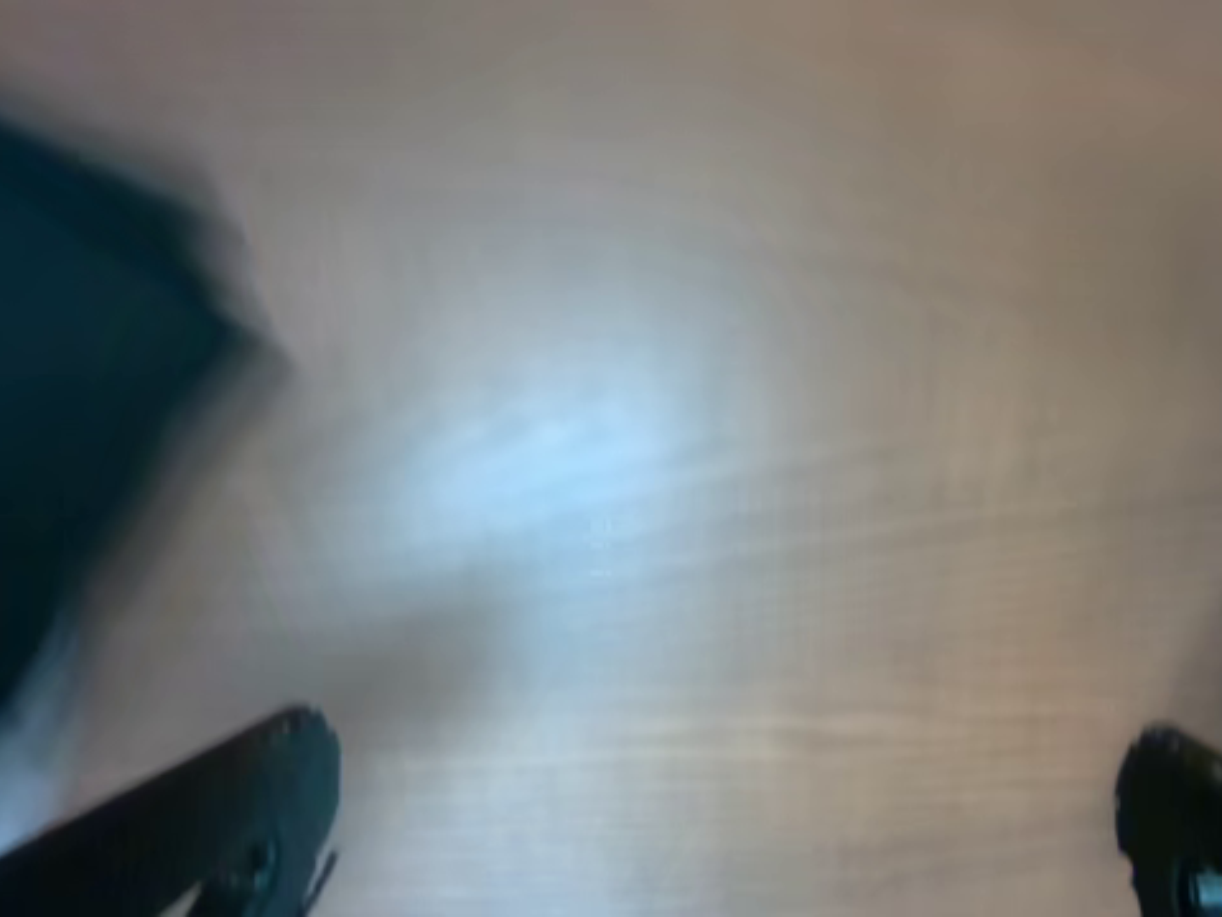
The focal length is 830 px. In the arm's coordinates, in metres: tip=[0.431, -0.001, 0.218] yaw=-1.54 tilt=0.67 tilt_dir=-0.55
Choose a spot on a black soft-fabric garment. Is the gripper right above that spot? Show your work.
Black soft-fabric garment: at (77, 340)
Spot straight below the gripper: (481, 599)
Offset right in the picture ≈ -0.128 m
Offset up in the picture ≈ 0.085 m
Picture right, in the arm's axes = (cos(yaw), sin(yaw)) = (cos(-1.54), sin(-1.54)) = (0.031, -1.000)
Picture up, in the arm's axes = (-sin(yaw), cos(yaw)) = (1.000, 0.031)
Move = offset right × picture right + offset up × picture up = -0.128 × (0.031, -1.000) + 0.085 × (1.000, 0.031) = (0.081, 0.131) m
Target = tip + move = (0.431, -0.001) + (0.081, 0.131) = (0.512, 0.130) m
Length of the move = √(0.081² + 0.131²) = 0.154 m
Lined up (within 0.02 m)? 0.154 ≥ 0.02, so no
